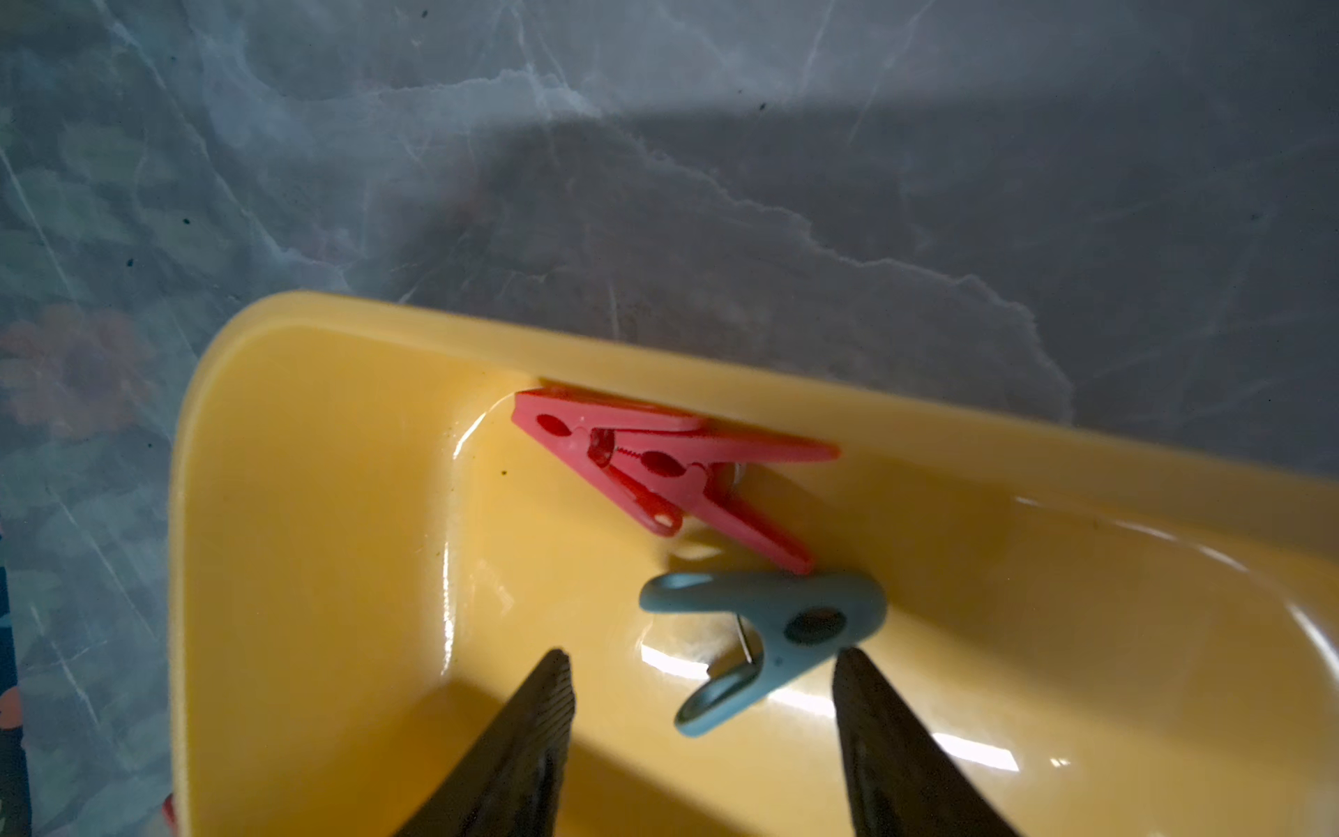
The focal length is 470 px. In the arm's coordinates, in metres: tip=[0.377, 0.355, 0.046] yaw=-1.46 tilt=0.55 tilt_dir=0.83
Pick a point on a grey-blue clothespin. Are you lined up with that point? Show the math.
Grey-blue clothespin: at (811, 614)
Spot straight below the gripper: (732, 613)
Error right in the picture ≈ 0.021 m
Error up in the picture ≈ 0.007 m
Picture right, in the arm's axes = (cos(yaw), sin(yaw)) = (cos(-1.46), sin(-1.46)) = (0.111, -0.994)
Picture up, in the arm's axes = (-sin(yaw), cos(yaw)) = (0.994, 0.111)
Move = error right × picture right + error up × picture up = 0.021 × (0.111, -0.994) + 0.007 × (0.994, 0.111) = (0.009, -0.020) m
New position = tip + move = (0.377, 0.355) + (0.009, -0.020) = (0.386, 0.335) m
Distance to move = √(0.009² + (-0.020)²) = 0.022 m
Lined up (within 0.02 m)? 0.022 ≥ 0.02, so no
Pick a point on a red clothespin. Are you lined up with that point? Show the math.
Red clothespin: at (648, 451)
Spot straight below the gripper: (732, 613)
Error right in the picture ≈ -0.018 m
Error up in the picture ≈ 0.039 m
Picture right, in the arm's axes = (cos(yaw), sin(yaw)) = (cos(-1.46), sin(-1.46)) = (0.111, -0.994)
Picture up, in the arm's axes = (-sin(yaw), cos(yaw)) = (0.994, 0.111)
Move = error right × picture right + error up × picture up = -0.018 × (0.111, -0.994) + 0.039 × (0.994, 0.111) = (0.037, 0.022) m
New position = tip + move = (0.377, 0.355) + (0.037, 0.022) = (0.414, 0.377) m
Distance to move = √(0.037² + 0.022²) = 0.043 m
Lined up (within 0.02 m)? 0.043 ≥ 0.02, so no
